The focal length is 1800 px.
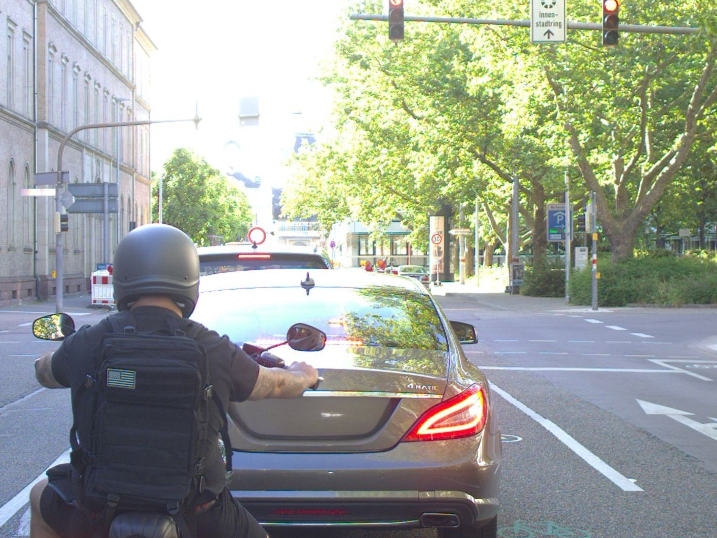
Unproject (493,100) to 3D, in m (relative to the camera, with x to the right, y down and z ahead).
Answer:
(5.19, -6.41, 69.35)

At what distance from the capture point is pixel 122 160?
257 feet

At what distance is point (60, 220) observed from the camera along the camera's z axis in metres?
60.6

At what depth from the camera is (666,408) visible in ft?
61.2

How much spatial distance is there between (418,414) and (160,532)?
323 cm

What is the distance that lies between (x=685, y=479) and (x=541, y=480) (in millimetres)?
1032

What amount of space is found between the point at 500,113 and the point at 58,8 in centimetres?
1944

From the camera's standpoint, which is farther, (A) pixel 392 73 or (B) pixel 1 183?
(A) pixel 392 73

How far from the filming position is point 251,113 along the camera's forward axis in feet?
170

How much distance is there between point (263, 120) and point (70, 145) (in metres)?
13.0

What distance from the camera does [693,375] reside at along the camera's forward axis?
79.1 ft

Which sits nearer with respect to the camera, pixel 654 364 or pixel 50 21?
pixel 654 364

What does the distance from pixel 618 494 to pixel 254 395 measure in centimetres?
685

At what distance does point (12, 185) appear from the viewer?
5362 centimetres

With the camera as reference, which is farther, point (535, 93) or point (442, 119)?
point (442, 119)

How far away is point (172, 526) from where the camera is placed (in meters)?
4.95

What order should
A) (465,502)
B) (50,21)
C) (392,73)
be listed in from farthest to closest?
1. (392,73)
2. (50,21)
3. (465,502)

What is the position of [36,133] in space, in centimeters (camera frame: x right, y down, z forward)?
(-1027, -428, 5736)

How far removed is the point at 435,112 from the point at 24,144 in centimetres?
2177

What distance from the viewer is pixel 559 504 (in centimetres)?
1113

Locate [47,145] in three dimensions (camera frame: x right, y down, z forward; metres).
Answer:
(-10.30, -4.08, 59.58)

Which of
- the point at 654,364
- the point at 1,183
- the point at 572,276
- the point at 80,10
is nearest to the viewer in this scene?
the point at 654,364

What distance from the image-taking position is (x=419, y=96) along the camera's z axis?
7541cm
